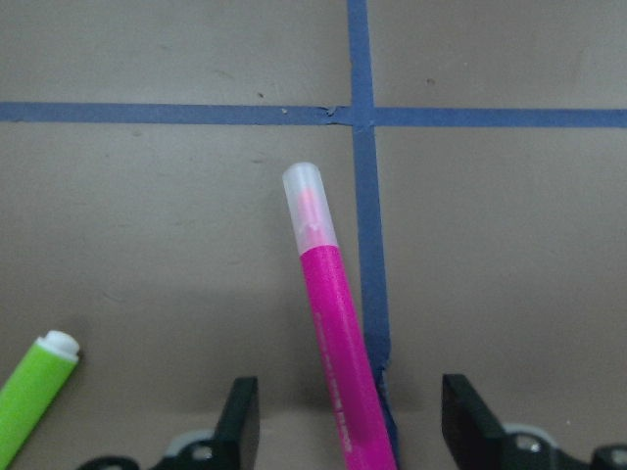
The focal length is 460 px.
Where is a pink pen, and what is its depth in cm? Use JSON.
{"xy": [366, 447], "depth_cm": 14.6}
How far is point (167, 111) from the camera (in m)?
0.203
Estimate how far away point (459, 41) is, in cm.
22.4
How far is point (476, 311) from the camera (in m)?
0.177
